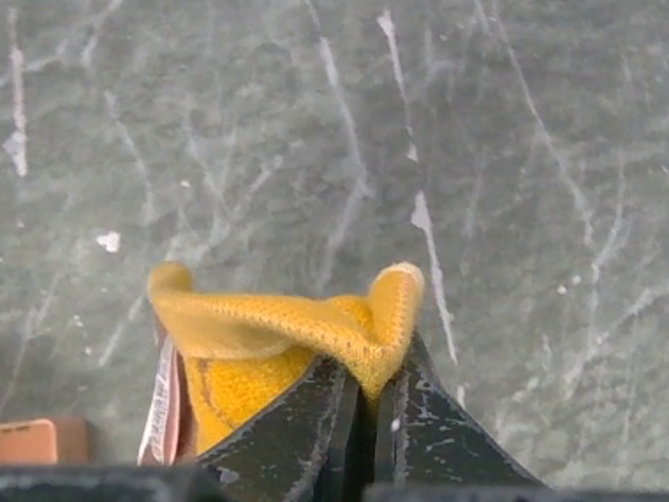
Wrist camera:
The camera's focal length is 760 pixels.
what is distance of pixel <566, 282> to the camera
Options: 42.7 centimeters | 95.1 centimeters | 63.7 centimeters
42.7 centimeters
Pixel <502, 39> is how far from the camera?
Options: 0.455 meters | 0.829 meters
0.455 meters
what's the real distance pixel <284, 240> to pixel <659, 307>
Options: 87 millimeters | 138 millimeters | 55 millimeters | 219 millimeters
219 millimeters
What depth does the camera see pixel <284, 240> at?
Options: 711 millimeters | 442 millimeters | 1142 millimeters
442 millimeters
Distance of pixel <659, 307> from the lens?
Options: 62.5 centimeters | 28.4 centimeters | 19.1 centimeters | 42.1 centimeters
42.1 centimeters
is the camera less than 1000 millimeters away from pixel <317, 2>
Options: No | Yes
Yes
